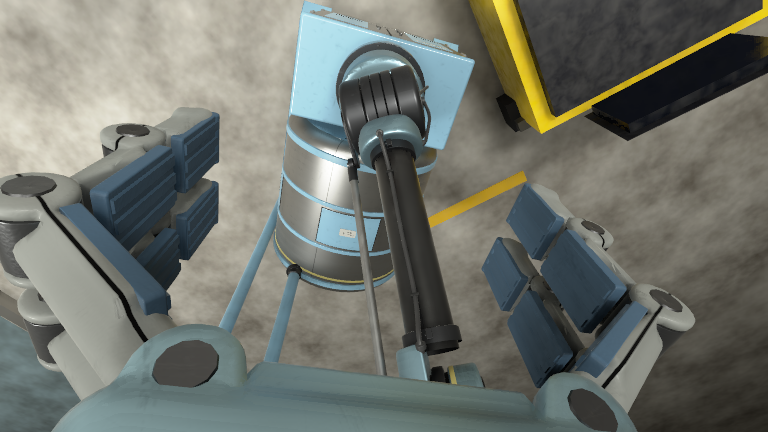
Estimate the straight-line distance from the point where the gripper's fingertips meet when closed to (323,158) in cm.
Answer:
72.7

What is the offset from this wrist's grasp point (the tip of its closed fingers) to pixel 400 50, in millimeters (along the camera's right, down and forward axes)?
(41, -342, 595)

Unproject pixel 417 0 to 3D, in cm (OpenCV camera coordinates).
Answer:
(11.9, -76.7, 126.0)

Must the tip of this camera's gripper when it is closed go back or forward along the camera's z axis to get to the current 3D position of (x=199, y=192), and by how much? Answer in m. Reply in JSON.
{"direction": "back", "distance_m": 0.018}

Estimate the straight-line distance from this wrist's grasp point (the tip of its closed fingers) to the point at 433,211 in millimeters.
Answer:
1599

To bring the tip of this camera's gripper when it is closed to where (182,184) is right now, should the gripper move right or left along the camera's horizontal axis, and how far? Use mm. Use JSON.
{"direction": "left", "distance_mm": 57}

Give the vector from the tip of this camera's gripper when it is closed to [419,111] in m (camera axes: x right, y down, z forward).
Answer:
(0.065, -0.167, 0.439)

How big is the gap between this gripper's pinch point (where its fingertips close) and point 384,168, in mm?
418

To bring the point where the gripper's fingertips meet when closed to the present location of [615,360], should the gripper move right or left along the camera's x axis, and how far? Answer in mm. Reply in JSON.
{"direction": "right", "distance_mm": 53}

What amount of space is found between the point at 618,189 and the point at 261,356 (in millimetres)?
2238

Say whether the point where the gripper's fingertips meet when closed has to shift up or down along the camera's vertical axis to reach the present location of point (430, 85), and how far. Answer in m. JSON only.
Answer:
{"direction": "up", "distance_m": 0.301}

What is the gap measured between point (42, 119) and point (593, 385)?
2.02 metres

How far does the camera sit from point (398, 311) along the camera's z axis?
2087 mm

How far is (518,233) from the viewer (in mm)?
143

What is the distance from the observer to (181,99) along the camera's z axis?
1.41m

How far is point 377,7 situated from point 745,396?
12.408 feet

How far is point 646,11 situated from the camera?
1001mm

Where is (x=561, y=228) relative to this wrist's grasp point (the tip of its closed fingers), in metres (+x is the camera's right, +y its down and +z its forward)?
(0.069, 0.011, -0.022)

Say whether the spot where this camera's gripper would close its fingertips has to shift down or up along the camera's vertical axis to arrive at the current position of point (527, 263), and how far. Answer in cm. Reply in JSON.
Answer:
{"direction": "down", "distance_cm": 2.6}

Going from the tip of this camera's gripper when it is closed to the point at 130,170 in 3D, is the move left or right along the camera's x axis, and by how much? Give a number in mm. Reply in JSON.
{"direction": "left", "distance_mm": 54}
